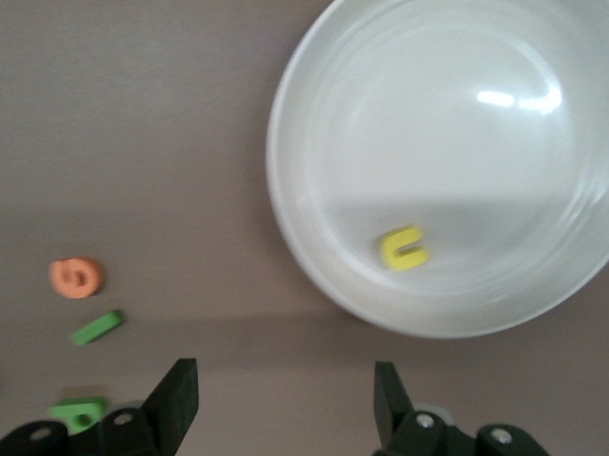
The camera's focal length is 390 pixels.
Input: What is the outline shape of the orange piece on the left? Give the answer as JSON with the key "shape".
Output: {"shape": "round"}
Input: how far between the beige plate seen at <291, 122> and the spot at pixel <539, 23>
(in mm) No need to be exact. Answer in a sentence.
Output: The segment joining the beige plate seen at <291, 122> and the spot at pixel <539, 23> has a length of 135 mm.
Input: distance camera the beige plate seen at <291, 122>
(in mm) No need to be exact. Answer in a sentence.
Output: In camera coordinates, the beige plate seen at <291, 122> has a depth of 203 mm.
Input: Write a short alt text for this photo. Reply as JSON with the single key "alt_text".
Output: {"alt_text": "A robot gripper above a brownish surface with small colourful pieces and a white plate holding a yellow piece"}
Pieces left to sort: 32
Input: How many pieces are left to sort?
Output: 32 pieces
Input: How much farther from the camera is the spot at pixel <137, 376> than the spot at pixel <142, 116> (mm)? No need to be exact. Answer in a sentence.
Output: The front-to-back separation from the spot at pixel <142, 116> back to the spot at pixel <137, 376> is 35 mm.
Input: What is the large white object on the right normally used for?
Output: Serving food
